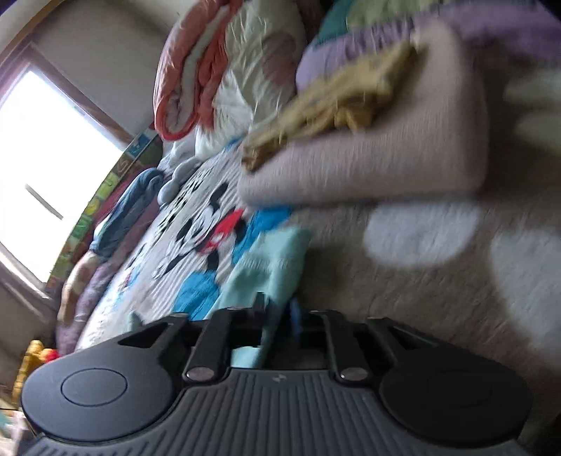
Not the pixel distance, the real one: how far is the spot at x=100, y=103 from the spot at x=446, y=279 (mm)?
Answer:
1998 millimetres
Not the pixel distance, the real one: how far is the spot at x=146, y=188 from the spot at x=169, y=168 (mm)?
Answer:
152 millimetres
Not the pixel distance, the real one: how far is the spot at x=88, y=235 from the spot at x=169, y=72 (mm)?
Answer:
1311 millimetres
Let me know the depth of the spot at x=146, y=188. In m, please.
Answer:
1.203 metres
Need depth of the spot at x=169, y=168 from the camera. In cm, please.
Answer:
122.3 centimetres
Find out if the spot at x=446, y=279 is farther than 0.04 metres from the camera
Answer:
yes
